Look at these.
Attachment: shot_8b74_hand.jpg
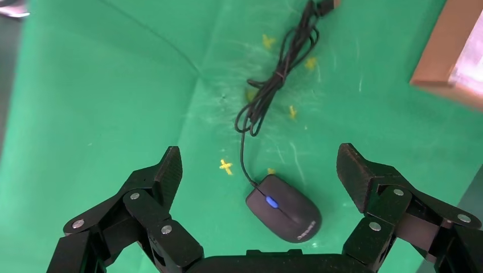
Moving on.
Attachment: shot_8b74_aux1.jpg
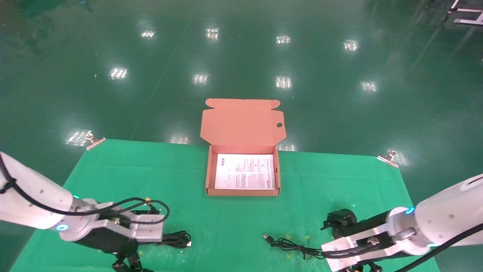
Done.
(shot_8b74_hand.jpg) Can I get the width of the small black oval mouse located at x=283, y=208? 60 millimeters
